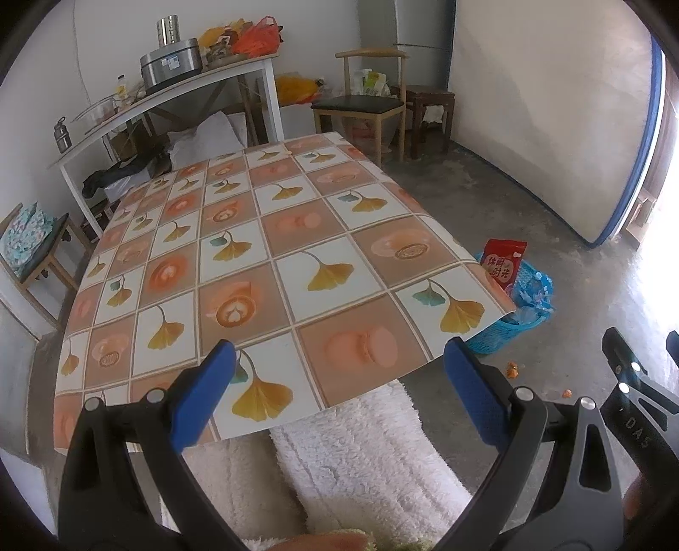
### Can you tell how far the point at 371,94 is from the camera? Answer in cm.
around 167.0 cm

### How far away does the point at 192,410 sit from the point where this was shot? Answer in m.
around 0.067 m

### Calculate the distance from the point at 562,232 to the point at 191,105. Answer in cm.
around 269.7 cm

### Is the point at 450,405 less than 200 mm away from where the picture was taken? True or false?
false

